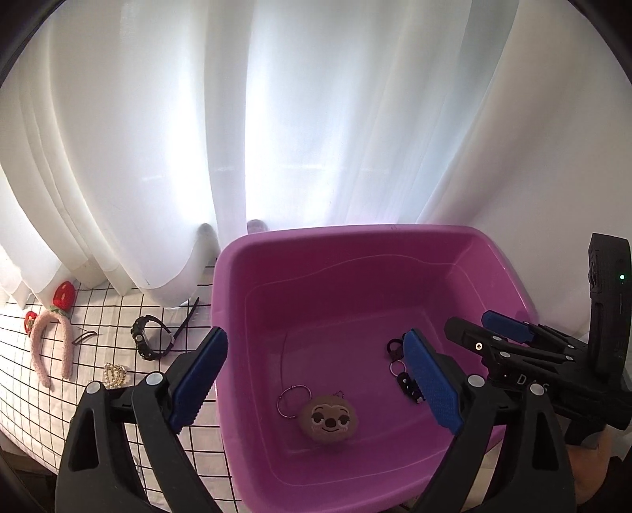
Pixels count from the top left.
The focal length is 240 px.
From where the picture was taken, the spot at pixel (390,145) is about 203 millimeters away.
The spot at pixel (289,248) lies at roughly 234 millimeters from the camera.
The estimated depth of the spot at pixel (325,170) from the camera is 269 millimeters.
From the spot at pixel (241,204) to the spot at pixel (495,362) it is 255 millimeters.
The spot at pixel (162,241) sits 259 millimeters from the camera.
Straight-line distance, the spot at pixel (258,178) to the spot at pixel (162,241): 144 millimeters.
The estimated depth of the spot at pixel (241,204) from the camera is 240 millimeters.
